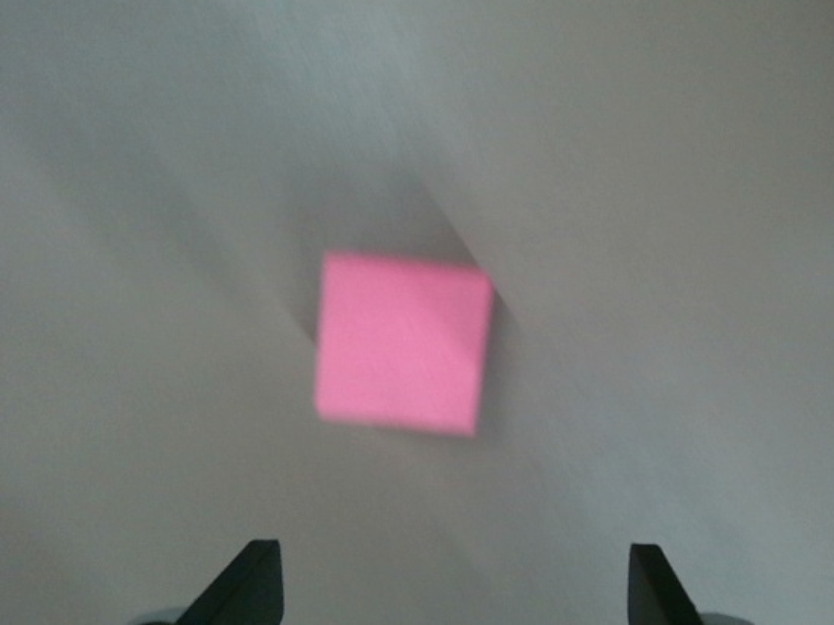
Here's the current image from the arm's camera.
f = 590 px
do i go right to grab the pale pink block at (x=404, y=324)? no
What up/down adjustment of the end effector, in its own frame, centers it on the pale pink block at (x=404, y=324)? up: 6.8 centimetres
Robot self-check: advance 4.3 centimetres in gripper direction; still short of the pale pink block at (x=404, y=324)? yes
